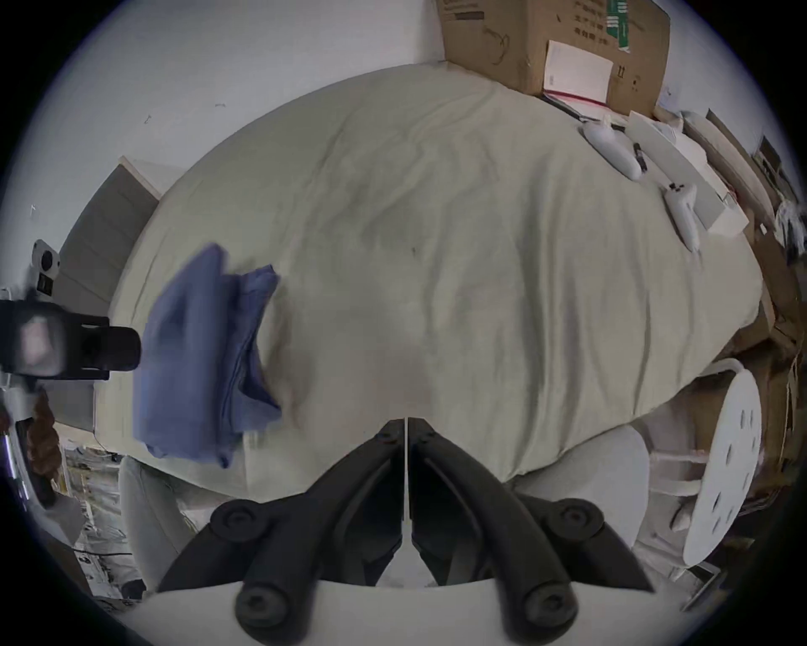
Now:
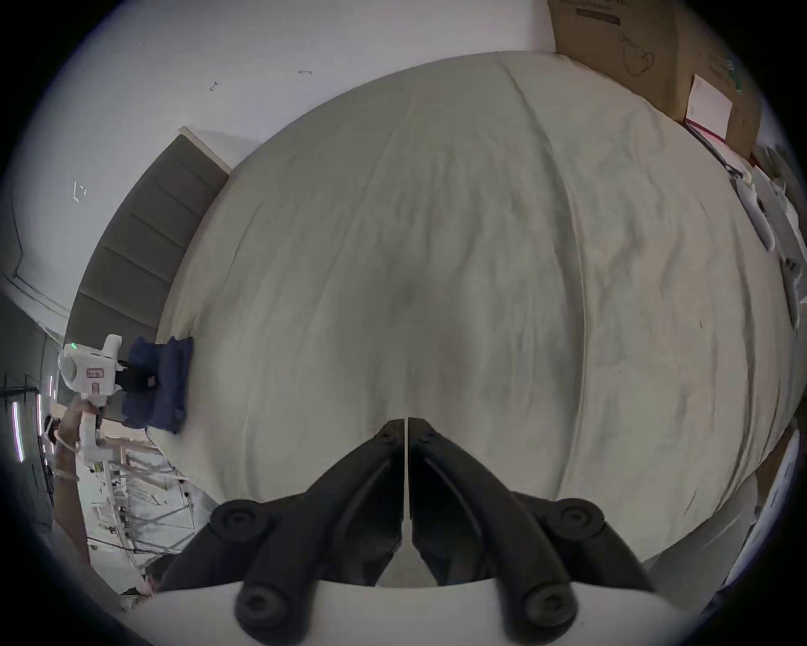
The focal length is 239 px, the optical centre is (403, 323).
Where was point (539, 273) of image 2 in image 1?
[268, 246]
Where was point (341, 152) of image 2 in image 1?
[218, 184]
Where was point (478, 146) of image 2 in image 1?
[284, 167]
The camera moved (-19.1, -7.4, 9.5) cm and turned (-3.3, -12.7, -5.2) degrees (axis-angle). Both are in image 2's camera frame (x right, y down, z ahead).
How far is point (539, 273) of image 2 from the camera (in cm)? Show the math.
Same point in image 1: (268, 246)
Lens distortion: too large to triangulate
Depth by eye ≈ 15.9 cm
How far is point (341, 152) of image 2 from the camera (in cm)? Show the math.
Same point in image 1: (218, 184)
Lens distortion: too large to triangulate
Depth by eye ≈ 33.5 cm
